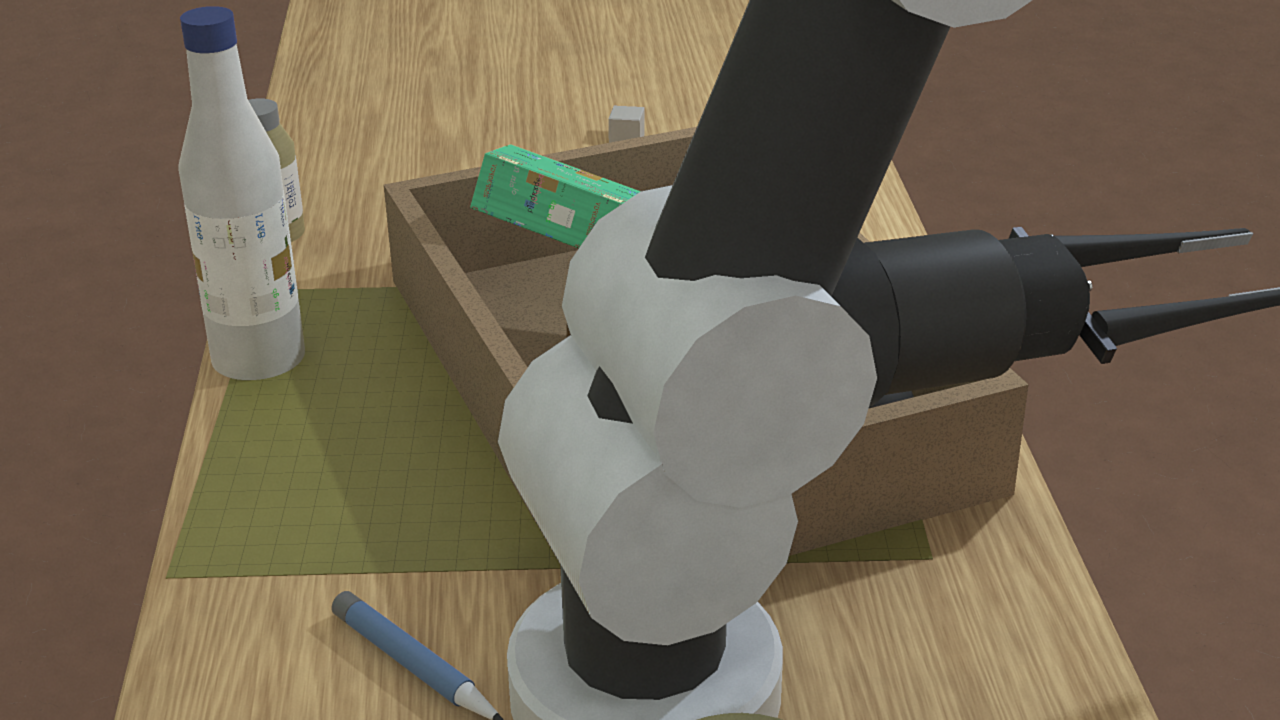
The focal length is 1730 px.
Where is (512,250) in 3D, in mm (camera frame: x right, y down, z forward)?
(-89, -77, 1209)

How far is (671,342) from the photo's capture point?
689 millimetres

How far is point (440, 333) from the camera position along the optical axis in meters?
1.093

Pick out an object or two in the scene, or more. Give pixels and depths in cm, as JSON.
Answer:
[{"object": "cube", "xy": [626, 123], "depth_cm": 136.7}, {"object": "bottle", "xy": [236, 212], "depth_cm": 103.1}]

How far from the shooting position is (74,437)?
230.7 centimetres

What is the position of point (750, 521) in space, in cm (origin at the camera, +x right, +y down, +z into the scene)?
(4.7, 6.9, 73.9)

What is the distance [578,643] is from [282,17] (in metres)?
3.014

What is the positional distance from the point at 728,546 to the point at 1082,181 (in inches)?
91.32

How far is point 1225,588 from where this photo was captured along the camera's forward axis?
201.8 cm

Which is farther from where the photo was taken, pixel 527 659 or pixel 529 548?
pixel 529 548

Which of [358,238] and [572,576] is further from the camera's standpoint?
[358,238]

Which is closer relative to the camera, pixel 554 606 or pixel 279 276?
pixel 554 606

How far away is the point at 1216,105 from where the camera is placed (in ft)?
10.410

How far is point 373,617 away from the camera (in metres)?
0.879

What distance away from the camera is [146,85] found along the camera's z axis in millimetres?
3307

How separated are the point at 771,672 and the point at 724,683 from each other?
0.024 m

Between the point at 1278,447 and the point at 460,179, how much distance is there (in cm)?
147.0

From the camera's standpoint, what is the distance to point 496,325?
1.003 meters
